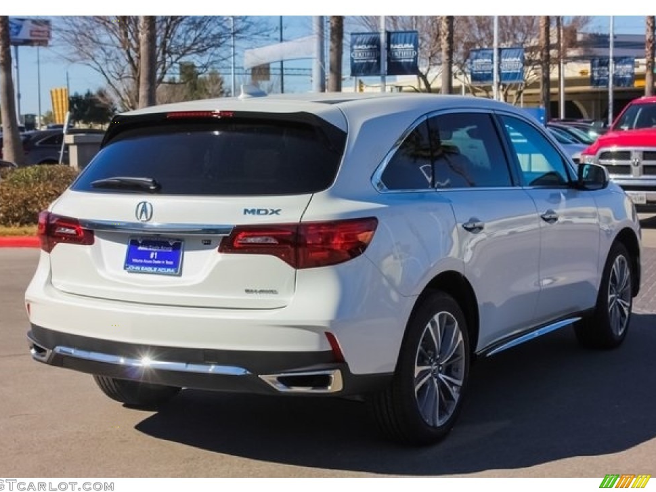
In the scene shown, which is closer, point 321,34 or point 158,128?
point 158,128

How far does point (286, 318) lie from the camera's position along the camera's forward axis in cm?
428

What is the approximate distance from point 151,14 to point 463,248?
14.3 m

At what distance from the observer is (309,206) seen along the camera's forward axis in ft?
14.3

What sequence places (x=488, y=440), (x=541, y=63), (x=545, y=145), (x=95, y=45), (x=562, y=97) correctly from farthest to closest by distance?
(x=562, y=97)
(x=541, y=63)
(x=95, y=45)
(x=545, y=145)
(x=488, y=440)

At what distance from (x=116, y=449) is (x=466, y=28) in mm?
46476

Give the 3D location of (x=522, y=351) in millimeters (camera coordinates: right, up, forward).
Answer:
(1491, -808, 7234)

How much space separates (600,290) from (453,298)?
7.42ft

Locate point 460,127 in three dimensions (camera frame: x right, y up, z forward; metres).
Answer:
(0.80, 0.71, 5.70)

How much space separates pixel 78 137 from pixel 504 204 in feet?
51.2

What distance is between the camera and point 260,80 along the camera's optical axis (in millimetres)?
43362

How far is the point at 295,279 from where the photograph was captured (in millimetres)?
4316

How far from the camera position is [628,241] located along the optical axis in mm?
7486

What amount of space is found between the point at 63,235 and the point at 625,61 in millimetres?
48046

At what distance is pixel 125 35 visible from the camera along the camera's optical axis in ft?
92.6

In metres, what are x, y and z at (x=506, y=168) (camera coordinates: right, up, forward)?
(1.13, 0.49, 5.99)

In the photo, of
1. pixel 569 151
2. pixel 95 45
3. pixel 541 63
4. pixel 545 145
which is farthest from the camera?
pixel 541 63

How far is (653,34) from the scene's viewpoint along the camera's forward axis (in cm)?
3951

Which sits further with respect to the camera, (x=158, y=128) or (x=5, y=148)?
(x=5, y=148)

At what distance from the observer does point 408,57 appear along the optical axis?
27.8 m

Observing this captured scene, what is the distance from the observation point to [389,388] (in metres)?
4.72

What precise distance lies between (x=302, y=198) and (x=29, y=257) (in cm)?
913

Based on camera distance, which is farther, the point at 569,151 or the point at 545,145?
the point at 569,151
